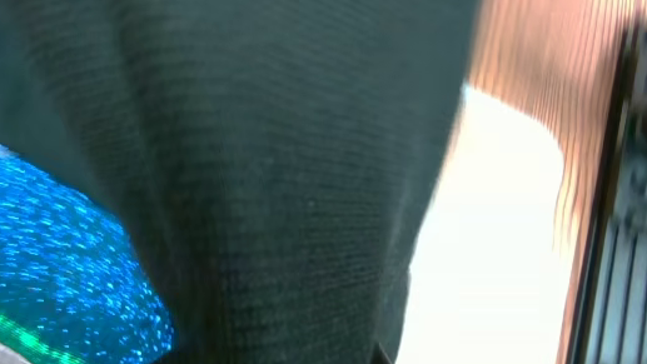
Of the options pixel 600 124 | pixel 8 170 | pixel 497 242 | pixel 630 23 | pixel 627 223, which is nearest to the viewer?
pixel 8 170

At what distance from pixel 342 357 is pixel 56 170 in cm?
23.5

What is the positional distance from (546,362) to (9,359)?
15.84 inches

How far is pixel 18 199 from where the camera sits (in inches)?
9.05

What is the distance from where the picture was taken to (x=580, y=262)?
375 mm

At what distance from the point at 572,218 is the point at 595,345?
11.0 centimetres

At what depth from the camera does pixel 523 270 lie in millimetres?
360

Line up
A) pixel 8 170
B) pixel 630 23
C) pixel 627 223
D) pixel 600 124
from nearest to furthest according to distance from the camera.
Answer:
pixel 8 170, pixel 627 223, pixel 600 124, pixel 630 23

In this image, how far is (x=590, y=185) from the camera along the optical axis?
15.54 inches

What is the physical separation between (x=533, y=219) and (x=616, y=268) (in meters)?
0.088

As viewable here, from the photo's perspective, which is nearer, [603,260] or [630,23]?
[603,260]

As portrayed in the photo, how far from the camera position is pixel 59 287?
0.231 meters

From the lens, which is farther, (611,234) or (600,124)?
(600,124)

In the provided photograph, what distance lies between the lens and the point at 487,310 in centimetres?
34.5

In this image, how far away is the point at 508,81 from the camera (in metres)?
0.399

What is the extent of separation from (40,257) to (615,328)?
1.482 ft

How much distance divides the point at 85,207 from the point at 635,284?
45.5 centimetres

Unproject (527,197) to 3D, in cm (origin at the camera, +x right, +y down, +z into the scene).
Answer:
(18.3, 1.4, 37.6)

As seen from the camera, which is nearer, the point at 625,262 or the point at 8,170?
the point at 8,170

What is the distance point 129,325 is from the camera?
237mm

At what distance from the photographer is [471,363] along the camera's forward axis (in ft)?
1.088

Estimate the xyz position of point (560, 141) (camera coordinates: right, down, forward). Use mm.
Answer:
(224, -38, 397)

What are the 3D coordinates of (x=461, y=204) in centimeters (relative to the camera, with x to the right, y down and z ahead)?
(11.8, 2.0, 35.9)
